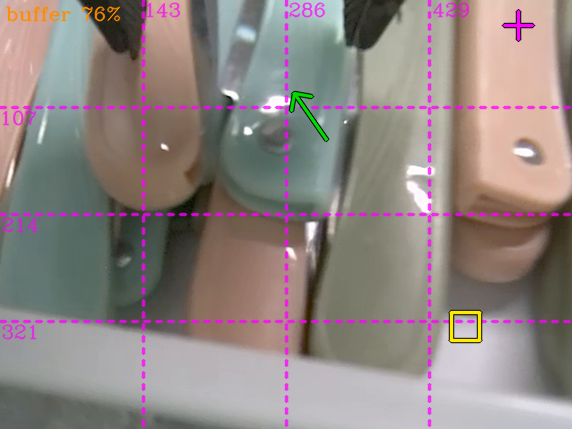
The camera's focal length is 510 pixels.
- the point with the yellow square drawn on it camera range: 10.5 cm
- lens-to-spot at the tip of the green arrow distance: 9.6 cm
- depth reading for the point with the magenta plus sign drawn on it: 11.5 cm
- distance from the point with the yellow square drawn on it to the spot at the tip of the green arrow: 5.5 cm
